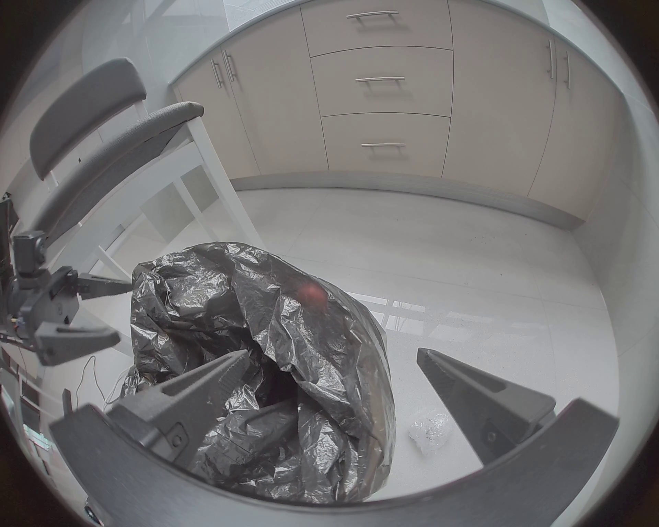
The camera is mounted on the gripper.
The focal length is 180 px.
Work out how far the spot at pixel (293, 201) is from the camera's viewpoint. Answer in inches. 31
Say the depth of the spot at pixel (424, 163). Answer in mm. 546
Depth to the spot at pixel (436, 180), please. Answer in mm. 605
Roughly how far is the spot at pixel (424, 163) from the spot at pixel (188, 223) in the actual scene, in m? 1.22
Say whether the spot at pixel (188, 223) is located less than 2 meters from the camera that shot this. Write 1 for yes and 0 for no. 1
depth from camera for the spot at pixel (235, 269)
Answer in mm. 132
